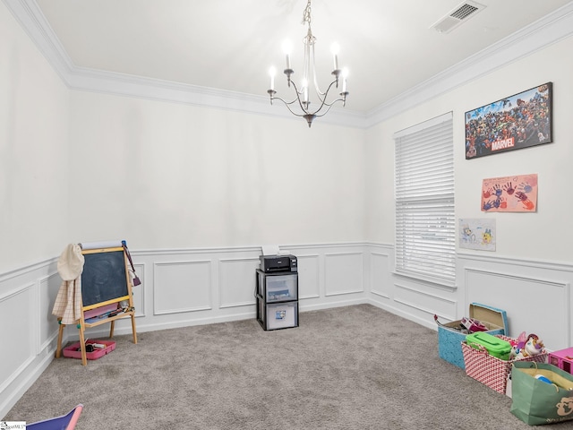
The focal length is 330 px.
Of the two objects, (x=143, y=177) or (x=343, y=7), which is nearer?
(x=343, y=7)

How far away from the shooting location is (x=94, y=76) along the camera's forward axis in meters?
3.42

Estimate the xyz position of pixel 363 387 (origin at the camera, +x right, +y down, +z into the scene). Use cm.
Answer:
(56, 127, 240)

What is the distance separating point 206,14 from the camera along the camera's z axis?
2465mm

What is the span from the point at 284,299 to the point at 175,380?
1.51 meters

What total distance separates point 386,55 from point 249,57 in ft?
4.29

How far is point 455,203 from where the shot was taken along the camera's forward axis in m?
3.39

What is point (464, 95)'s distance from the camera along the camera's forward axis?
3293 mm

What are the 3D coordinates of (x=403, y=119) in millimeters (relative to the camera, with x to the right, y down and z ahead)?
(1471, -1201, 4098)

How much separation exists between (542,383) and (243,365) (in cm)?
208

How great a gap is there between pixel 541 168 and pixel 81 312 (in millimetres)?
4002

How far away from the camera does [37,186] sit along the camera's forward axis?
104 inches

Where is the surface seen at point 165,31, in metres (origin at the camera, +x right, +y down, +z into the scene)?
(-1.01, -1.52, 2.70)

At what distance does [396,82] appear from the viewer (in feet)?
12.2

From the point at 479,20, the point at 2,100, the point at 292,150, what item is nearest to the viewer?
the point at 2,100

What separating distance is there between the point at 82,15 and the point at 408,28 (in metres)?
2.57

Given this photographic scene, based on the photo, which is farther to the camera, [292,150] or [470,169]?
[292,150]

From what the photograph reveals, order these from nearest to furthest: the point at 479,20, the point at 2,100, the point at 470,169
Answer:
1. the point at 2,100
2. the point at 479,20
3. the point at 470,169

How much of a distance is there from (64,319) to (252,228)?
2110 mm

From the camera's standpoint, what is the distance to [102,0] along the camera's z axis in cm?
232

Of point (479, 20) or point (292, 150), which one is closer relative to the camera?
point (479, 20)

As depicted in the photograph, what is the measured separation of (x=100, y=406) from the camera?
2.18 m

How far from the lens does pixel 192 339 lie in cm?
338
